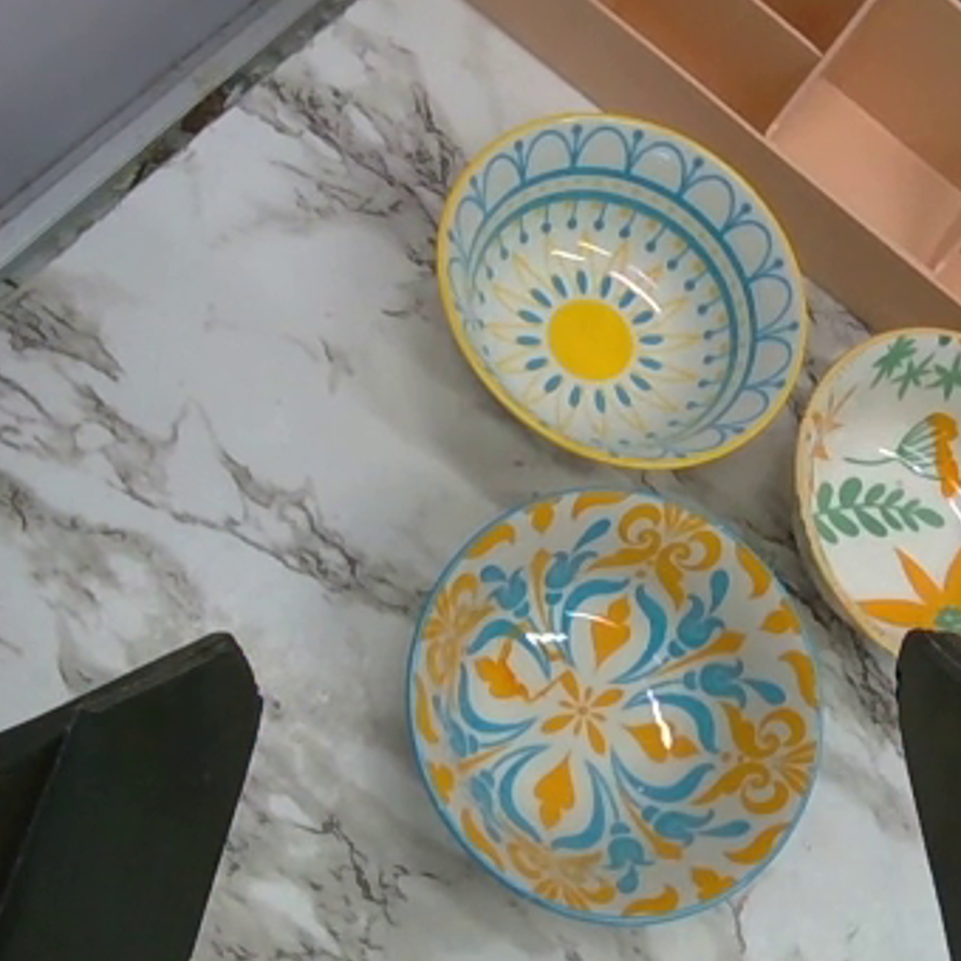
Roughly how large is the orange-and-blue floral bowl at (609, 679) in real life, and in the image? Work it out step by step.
Physical size: about 11.9 cm
Edges: (613, 493), (613, 922)
Size in pixels = 922 - 493 = 429 px
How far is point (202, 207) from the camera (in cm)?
36.7
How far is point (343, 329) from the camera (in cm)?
37.1
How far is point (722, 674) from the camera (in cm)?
35.2
